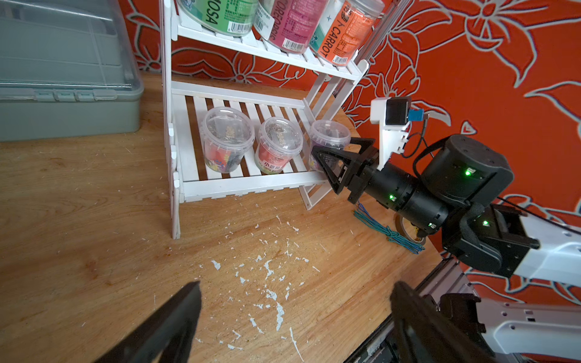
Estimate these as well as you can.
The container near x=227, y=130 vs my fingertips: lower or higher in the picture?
Higher
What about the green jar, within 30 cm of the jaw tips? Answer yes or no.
Yes
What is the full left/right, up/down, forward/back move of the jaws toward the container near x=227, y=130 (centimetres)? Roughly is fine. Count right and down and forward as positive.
(-9, -2, 21)
